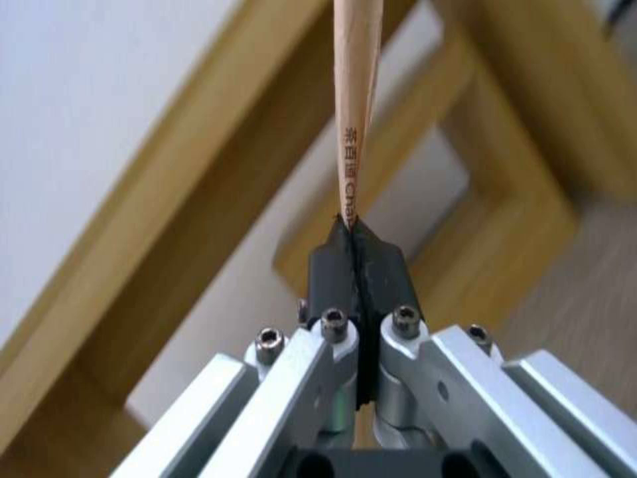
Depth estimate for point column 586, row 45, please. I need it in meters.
0.564 meters
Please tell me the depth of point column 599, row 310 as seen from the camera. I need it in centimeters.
61.3 centimeters
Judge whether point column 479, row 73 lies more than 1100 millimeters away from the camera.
no
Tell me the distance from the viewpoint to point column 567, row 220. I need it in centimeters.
72.9 centimeters
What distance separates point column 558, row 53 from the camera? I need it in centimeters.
62.0 centimeters
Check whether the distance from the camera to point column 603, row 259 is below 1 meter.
yes
